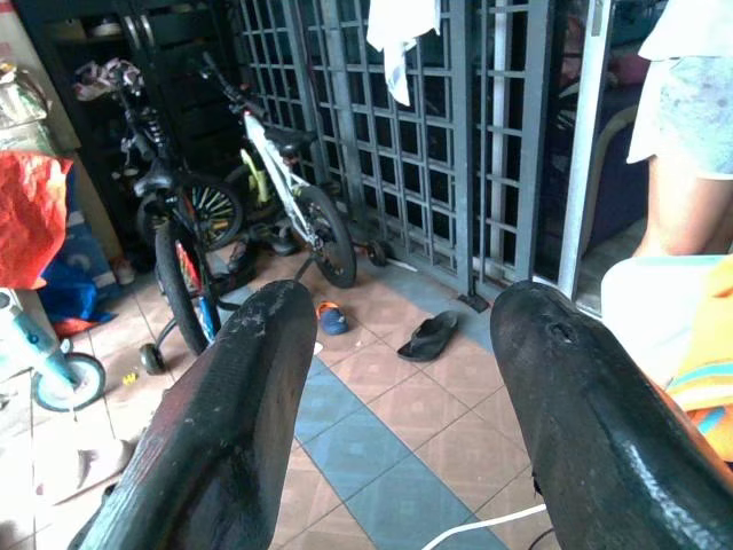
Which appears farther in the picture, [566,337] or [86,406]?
[86,406]

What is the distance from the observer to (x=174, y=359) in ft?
4.186

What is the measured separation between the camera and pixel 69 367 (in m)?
1.169

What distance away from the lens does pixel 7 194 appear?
1266mm

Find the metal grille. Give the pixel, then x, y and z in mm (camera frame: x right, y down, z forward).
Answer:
[457,127], at (207, -351, 1104)

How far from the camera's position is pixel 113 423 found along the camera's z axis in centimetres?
111.2

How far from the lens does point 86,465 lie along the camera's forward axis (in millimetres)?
1011

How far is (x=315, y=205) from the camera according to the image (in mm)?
1362

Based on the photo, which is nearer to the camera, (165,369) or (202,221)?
(165,369)

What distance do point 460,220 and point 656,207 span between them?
1.669 feet

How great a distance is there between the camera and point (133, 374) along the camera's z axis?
1247 mm

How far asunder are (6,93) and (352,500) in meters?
1.430

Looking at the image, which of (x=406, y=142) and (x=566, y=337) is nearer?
(x=566, y=337)

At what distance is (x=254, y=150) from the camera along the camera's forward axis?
5.238ft

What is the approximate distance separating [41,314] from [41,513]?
2.003 ft

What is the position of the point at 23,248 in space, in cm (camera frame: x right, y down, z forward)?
(-98.2, -7.4, 129.2)

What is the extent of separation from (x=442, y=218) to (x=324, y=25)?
663mm

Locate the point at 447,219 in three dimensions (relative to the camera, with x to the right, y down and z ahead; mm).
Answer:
(215, -155, 1307)
